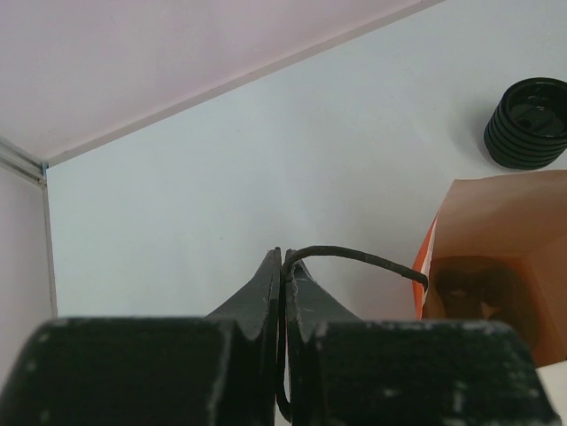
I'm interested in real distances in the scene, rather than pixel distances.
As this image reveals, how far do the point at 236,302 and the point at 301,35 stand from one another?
0.563m

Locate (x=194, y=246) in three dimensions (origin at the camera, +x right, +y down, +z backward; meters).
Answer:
(-0.128, 0.042, -0.481)

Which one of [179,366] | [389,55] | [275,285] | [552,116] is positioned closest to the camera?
[179,366]

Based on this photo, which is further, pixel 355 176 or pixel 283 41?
pixel 283 41

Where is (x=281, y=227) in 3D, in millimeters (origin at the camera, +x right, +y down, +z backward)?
(-7, 16, -470)

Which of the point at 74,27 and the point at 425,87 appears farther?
the point at 425,87

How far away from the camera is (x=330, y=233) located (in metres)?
0.455

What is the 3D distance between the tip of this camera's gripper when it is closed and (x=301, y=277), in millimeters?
42

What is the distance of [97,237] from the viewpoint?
512 mm

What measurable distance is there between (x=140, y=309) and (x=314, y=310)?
442 mm

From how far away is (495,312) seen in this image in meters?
0.361

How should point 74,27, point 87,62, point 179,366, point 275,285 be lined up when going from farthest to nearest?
point 87,62, point 74,27, point 275,285, point 179,366

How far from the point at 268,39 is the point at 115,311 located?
0.462 meters

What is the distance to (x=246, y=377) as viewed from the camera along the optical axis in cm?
5.0

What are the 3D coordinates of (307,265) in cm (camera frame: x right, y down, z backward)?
(2.7, 6.4, -44.5)

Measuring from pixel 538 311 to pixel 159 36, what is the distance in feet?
1.858

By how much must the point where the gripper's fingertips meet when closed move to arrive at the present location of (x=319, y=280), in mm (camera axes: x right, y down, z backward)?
(43, 63, -287)

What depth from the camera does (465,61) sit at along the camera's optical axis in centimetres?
51.4

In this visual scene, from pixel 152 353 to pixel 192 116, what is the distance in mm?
578

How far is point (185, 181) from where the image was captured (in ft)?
1.711

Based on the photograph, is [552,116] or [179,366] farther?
[552,116]

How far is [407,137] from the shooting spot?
487mm

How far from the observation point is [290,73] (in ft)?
1.843

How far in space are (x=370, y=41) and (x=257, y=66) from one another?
0.189 metres

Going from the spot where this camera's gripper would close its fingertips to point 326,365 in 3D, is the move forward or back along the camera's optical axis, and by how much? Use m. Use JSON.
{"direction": "back", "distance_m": 0.117}

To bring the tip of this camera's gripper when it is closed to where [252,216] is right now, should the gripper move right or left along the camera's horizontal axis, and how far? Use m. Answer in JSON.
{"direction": "left", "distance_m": 0.045}

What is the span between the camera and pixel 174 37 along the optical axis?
488mm
